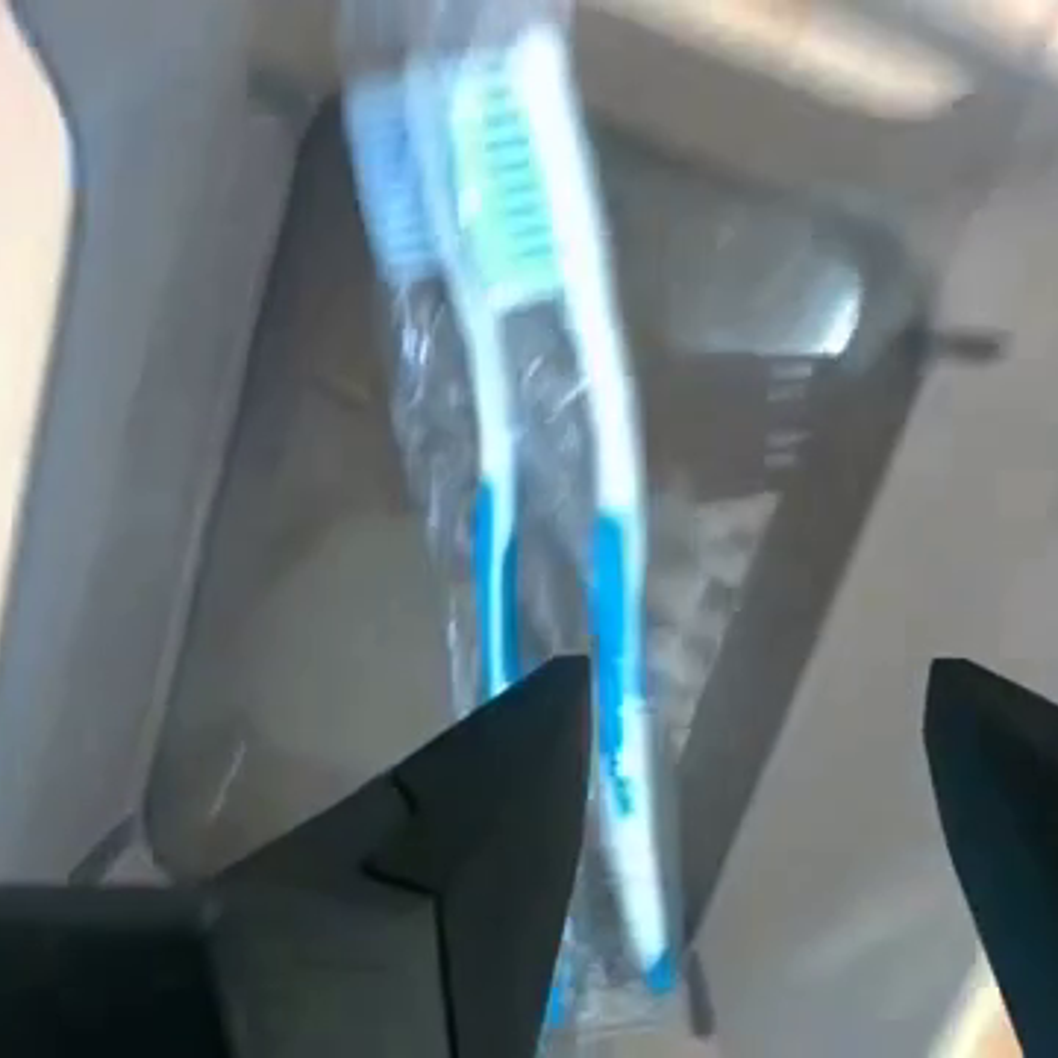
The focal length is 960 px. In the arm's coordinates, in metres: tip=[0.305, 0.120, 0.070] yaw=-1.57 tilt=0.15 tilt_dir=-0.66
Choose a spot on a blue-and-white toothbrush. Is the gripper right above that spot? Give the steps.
Blue-and-white toothbrush: at (501, 551)
Spot straight below the gripper: (685, 525)
Gap right in the image: about -0.035 m
Gap up in the image: about 0.002 m
Image right, in the arm's axes = (cos(yaw), sin(yaw)) = (cos(-1.57), sin(-1.57)) = (0.001, -1.000)
Image up, in the arm's axes = (-sin(yaw), cos(yaw)) = (1.000, 0.001)
Move = gap right * image right + gap up * image up = -0.035 * (0.001, -1.000) + 0.002 * (1.000, 0.001) = (0.002, 0.035) m
New position = tip + move = (0.305, 0.120) + (0.002, 0.035) = (0.307, 0.155) m
Distance to move = sqrt(0.002^2 + 0.035^2) = 0.035 m
Lined up (within 0.02 m)? 0.035 >= 0.02, so no
